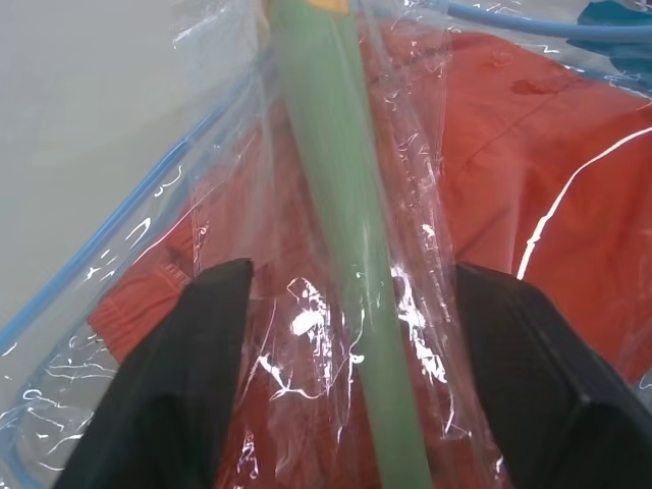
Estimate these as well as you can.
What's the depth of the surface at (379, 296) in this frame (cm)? Approximately 9 centimeters
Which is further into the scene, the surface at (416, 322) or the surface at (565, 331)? The surface at (416, 322)
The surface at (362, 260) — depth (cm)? Approximately 9 centimeters
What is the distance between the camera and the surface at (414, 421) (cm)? Approximately 8 centimeters
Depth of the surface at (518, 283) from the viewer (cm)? Approximately 8 centimeters
